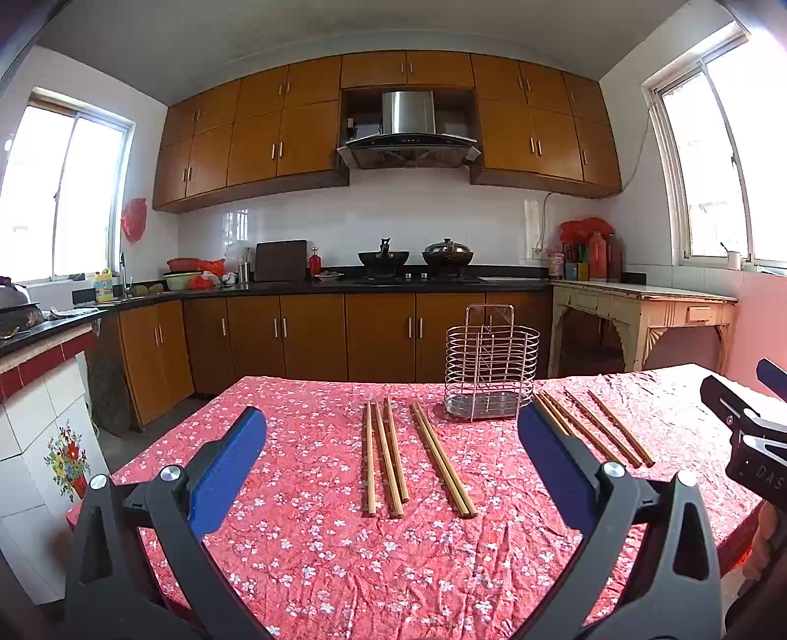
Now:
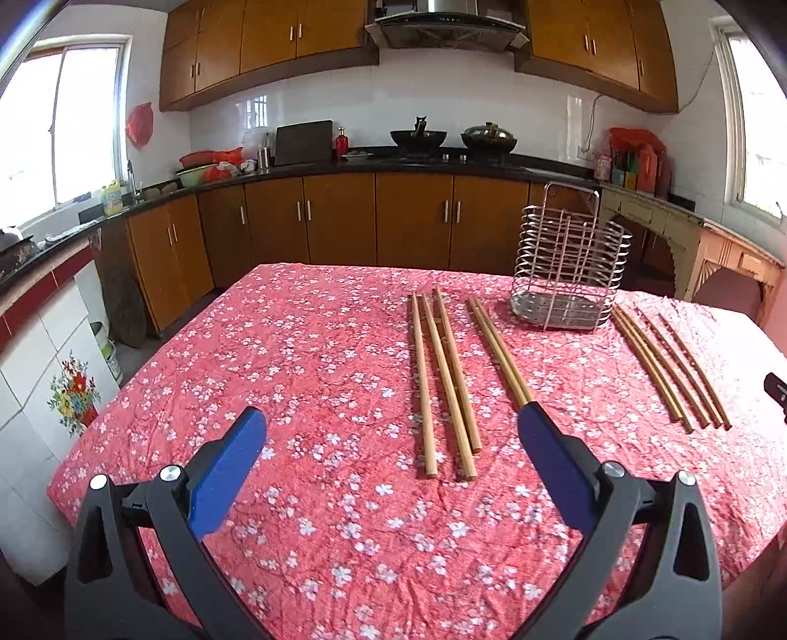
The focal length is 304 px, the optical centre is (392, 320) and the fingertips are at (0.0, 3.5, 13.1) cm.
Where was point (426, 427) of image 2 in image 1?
[370, 487]
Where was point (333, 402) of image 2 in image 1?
[305, 473]
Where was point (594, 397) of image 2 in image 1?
[507, 463]
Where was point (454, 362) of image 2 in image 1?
[394, 448]
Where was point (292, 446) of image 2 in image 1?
[277, 499]
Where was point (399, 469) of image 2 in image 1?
[350, 512]
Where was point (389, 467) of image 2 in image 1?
[343, 511]
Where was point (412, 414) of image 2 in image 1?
[361, 480]
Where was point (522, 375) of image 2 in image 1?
[446, 454]
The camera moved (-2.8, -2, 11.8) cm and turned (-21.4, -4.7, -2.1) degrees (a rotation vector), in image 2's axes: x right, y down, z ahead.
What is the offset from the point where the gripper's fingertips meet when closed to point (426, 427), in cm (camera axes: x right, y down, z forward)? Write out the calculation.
Same point in image 1: (370, 487)
Lens distortion: too large to triangulate
Estimated depth ~ 21.4 cm
Right of the camera ~ 2.5 cm
Down from the camera ~ 7.9 cm
Offset = (right, down, depth) - fingertips = (2.5, 7.9, 21.4) - (0.0, 3.5, 13.1) = (2.5, 4.4, 8.3) cm
Would closing now pinch that exact spot? no
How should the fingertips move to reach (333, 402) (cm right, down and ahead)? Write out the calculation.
Same point in image 1: (305, 473)
Lens distortion: too large to triangulate
Estimated depth ~ 24.3 cm
Right of the camera ~ -5.0 cm
Down from the camera ~ 6.8 cm
Offset = (right, down, depth) - fingertips = (-5.0, 6.8, 24.3) - (0.0, 3.5, 13.1) = (-5.0, 3.3, 11.2) cm
Would closing now pinch that exact spot? no
